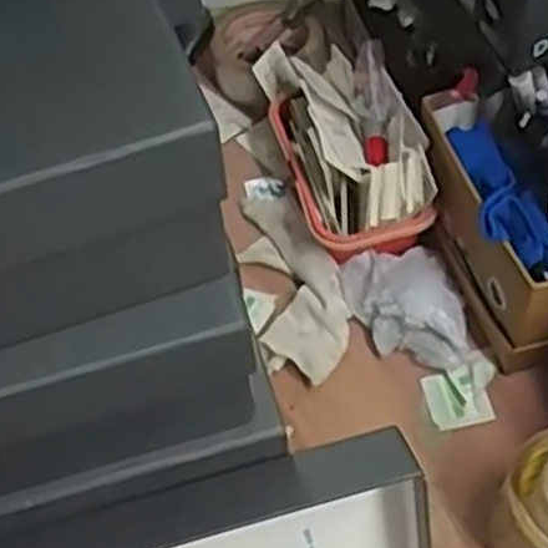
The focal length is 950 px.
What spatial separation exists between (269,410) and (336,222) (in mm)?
293

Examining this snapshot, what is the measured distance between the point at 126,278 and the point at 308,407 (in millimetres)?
323

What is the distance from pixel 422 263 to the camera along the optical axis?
2.416 feet

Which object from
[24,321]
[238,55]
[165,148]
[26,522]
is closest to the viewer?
[165,148]

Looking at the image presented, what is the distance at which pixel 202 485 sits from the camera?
500 mm

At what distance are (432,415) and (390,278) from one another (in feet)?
0.36

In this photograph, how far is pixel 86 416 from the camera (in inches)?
16.64

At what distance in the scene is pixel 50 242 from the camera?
0.36 m

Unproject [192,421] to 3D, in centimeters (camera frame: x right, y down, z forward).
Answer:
(-4.0, 7.2, 46.3)

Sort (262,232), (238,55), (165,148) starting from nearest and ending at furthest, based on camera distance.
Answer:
(165,148)
(262,232)
(238,55)

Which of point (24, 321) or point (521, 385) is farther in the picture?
point (521, 385)

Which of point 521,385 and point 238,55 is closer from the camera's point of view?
point 521,385

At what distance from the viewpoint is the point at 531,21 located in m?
0.61

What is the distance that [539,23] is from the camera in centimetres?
61.7

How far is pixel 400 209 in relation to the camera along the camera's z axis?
0.70 metres

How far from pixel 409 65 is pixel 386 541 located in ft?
1.23

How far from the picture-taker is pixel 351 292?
28.78 inches

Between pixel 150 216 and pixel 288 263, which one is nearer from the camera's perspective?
pixel 150 216

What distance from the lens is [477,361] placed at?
0.70 metres

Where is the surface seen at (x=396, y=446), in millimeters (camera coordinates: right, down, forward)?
(63, 89, 488)

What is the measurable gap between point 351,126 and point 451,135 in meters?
0.09

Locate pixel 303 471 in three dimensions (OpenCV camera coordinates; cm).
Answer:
(1.5, 10.1, 48.4)

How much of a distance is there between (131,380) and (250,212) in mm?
397
